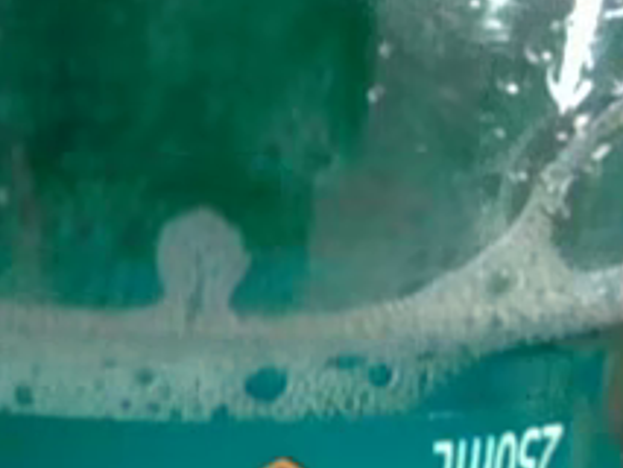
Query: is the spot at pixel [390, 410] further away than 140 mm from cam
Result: No.
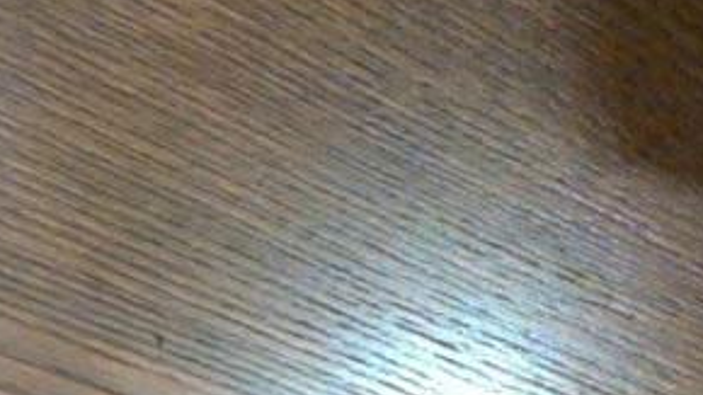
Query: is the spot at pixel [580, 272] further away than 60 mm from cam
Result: Yes.
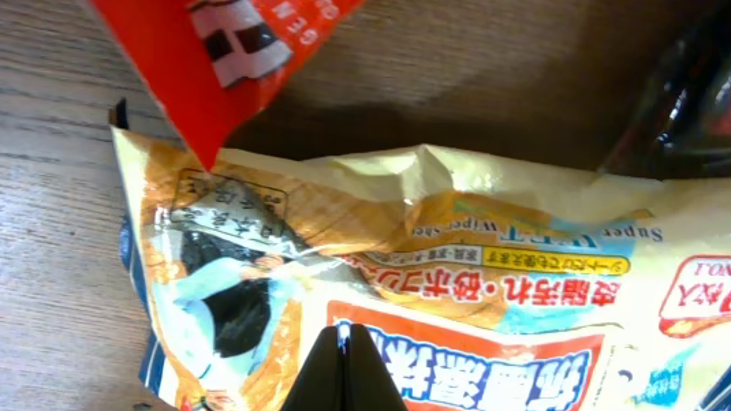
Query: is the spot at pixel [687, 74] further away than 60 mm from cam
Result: Yes.
